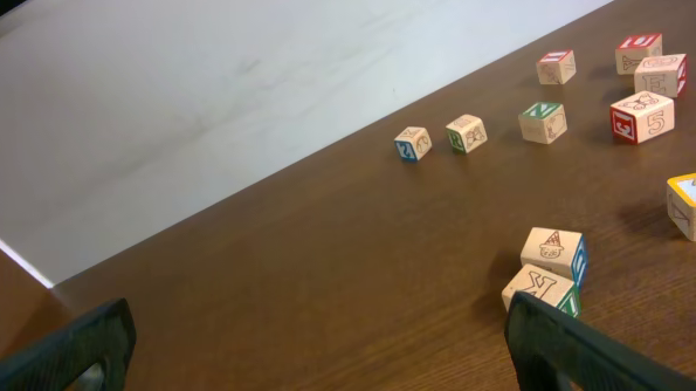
Prompt: Test item: indicate whether the pale block @ <642, 115> is located left or right of the gripper. Reply in plain English.
Response: Right for the pale block @ <642, 115>.

Prompt: Along the direction of approach, how far does the pale block @ <642, 115> lie ahead of the tips in cm? Reply in plain English.
Response: Approximately 23.7 centimetres.

